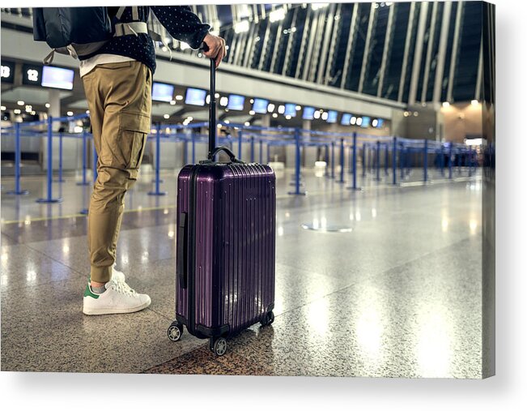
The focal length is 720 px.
Taking depth into account, the khaki cargo pant @ <115, 151> and the white sneaker @ <114, 300> are 2.0ft apart.
From where the picture was taken, the purple suitcase is about 7.9ft away.
In camera coordinates, the white sneaker @ <114, 300> has a depth of 9.4ft.
Seen from the camera, the khaki cargo pant lies at a depth of 8.8ft.
The image puts the spot at pixel <112, 83> at a depth of 8.8ft.
In camera coordinates, the spot at pixel <184, 284> has a depth of 8.1ft.
The distance between the lens and the spot at pixel <130, 88> is 8.8ft.
